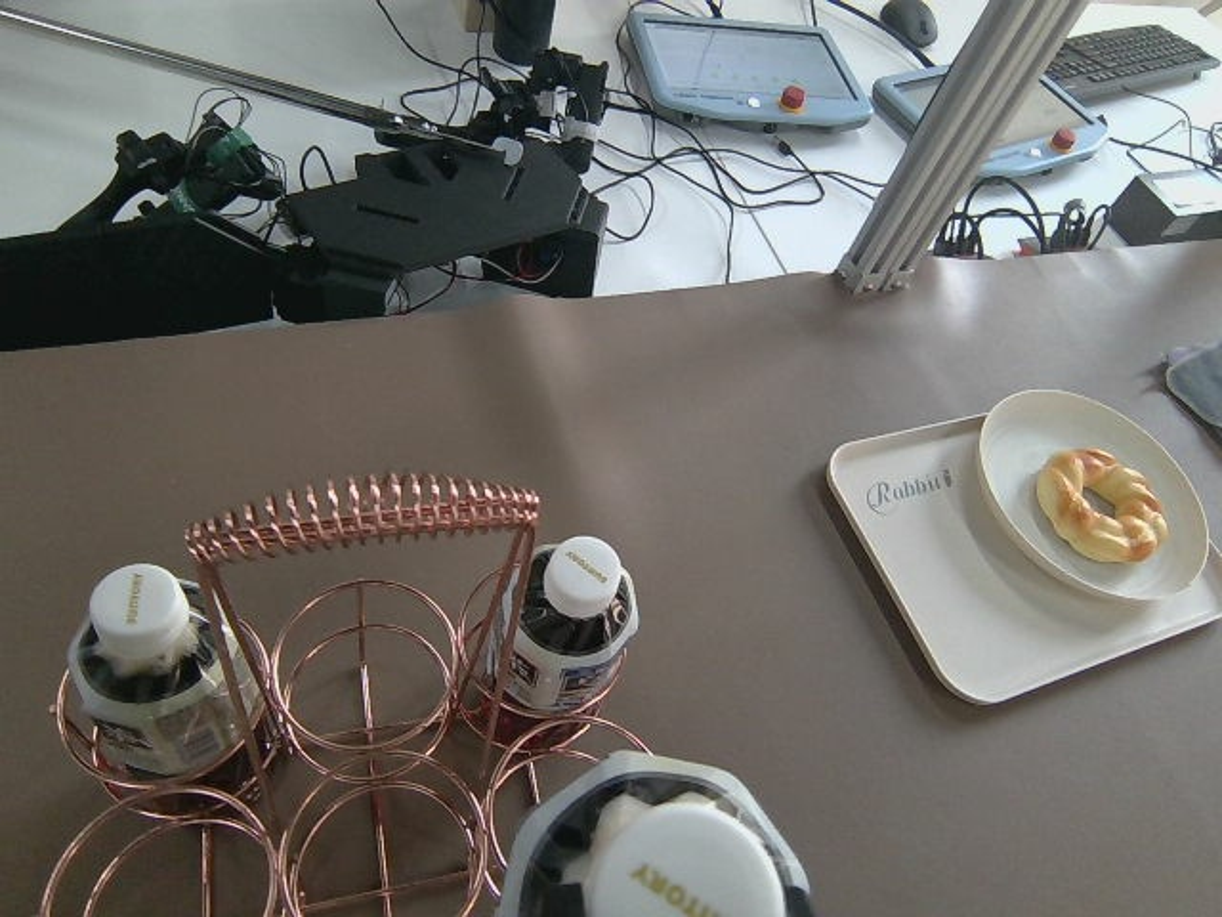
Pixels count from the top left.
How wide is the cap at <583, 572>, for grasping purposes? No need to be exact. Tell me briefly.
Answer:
The cap at <583, 572> is roughly 3 cm across.
